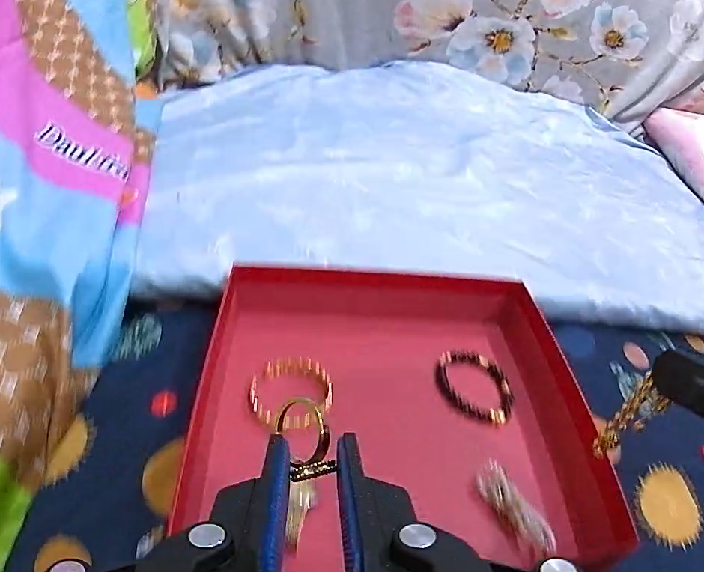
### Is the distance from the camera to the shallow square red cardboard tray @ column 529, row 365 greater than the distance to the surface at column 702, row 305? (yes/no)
No

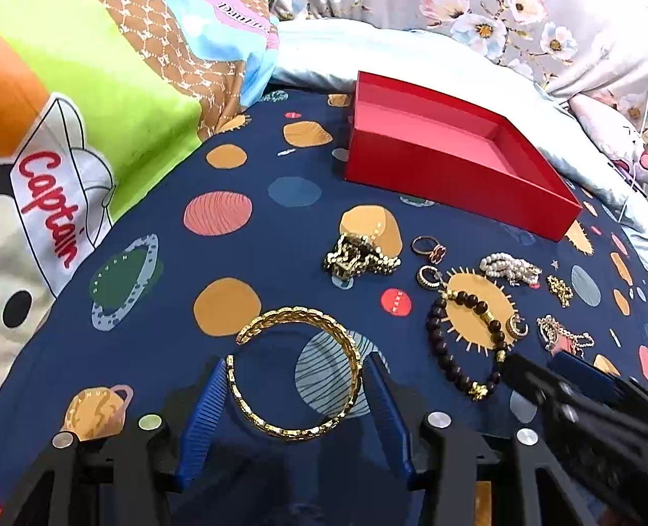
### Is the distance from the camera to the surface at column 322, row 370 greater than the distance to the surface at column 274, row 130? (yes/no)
No

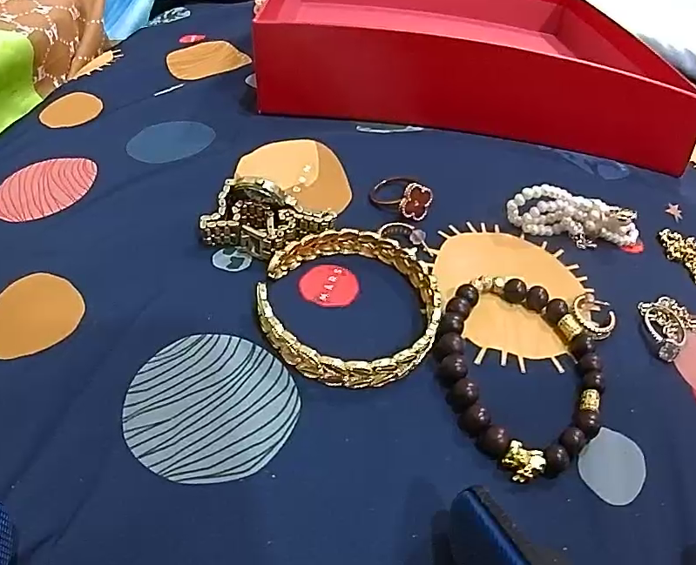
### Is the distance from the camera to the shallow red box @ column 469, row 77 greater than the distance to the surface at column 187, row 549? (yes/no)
Yes

